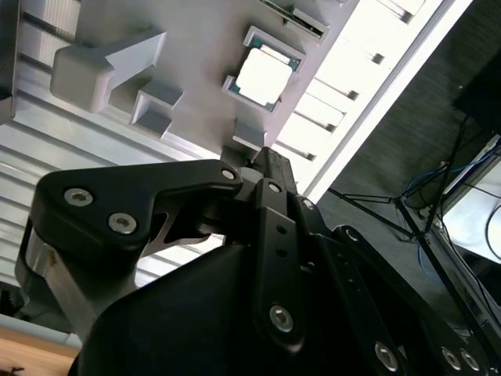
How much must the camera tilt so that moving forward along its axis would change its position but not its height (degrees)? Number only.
56

